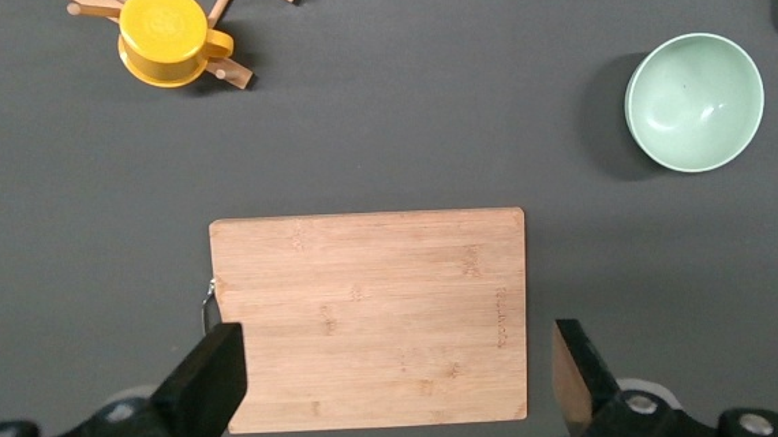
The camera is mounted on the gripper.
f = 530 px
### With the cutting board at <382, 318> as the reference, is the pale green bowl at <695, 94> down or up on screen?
Up.

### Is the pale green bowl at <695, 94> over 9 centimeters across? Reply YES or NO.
YES.

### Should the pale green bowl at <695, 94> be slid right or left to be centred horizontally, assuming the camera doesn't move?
Left.

